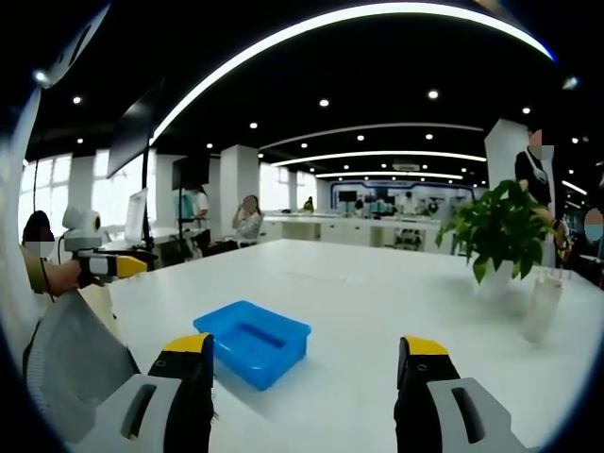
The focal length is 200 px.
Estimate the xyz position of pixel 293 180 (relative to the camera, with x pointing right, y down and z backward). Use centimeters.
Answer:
(-32.2, -170.4, -527.8)

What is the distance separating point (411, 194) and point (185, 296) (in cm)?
549.1

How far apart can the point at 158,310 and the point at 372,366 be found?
0.49 m

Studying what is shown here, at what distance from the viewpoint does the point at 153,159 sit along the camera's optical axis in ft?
9.94

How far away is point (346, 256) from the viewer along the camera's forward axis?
935mm

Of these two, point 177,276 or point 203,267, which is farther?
point 203,267

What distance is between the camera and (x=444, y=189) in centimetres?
427.4

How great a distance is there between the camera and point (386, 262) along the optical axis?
810 millimetres

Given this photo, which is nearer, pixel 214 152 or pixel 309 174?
pixel 214 152

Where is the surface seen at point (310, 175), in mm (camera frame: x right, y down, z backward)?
(180, -1967, -5551)

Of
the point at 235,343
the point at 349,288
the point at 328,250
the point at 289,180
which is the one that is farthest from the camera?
the point at 289,180

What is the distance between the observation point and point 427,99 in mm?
1996

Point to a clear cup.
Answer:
[539,301]

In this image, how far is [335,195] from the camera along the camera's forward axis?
18.118ft

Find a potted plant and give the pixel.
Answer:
(499, 232)

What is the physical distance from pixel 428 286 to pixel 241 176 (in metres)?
4.14

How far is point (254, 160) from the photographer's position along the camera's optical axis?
4197mm

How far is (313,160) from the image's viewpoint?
17.355 feet

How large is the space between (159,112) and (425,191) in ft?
20.12
